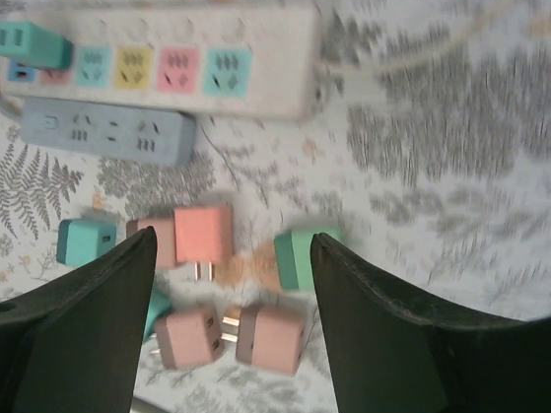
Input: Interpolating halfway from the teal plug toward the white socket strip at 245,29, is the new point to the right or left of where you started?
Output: Right
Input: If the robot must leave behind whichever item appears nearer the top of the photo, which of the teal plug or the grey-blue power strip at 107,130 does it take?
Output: The grey-blue power strip
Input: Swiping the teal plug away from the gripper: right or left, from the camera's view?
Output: Left
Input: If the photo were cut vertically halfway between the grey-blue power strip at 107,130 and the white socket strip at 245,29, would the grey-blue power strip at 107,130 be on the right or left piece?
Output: Left
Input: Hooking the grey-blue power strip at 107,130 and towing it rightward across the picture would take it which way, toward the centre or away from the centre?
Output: Toward the centre
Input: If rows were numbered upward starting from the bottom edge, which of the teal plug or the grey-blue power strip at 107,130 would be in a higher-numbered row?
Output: The teal plug
